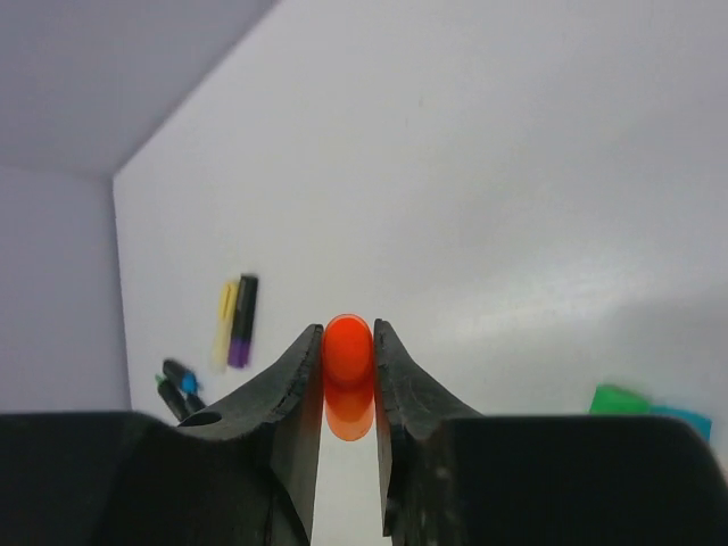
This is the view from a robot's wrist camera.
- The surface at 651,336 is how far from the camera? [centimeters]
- It's roughly 24.2cm from the lens.
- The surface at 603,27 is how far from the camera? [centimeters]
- It's roughly 25.9cm from the lens.
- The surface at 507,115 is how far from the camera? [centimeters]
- It's roughly 30.0cm from the lens.
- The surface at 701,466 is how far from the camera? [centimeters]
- It's roughly 3.2cm from the lens.
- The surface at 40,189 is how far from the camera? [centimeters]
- It's roughly 71.5cm from the lens.
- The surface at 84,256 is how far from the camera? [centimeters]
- It's roughly 74.2cm from the lens.
